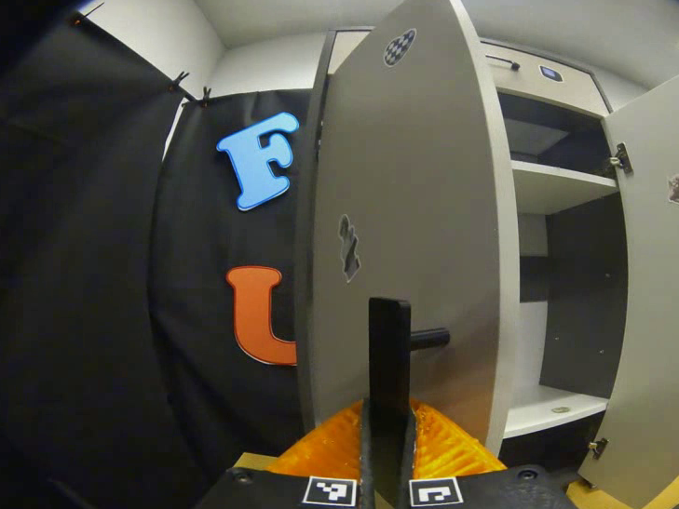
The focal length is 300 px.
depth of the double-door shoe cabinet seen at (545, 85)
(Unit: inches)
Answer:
13 inches
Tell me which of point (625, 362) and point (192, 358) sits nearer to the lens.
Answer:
Point (625, 362)
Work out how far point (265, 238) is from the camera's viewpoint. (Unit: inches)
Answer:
30 inches
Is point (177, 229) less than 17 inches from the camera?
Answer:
No
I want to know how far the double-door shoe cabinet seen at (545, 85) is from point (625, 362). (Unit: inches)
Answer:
21 inches
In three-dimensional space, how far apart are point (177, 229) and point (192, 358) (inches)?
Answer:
16 inches
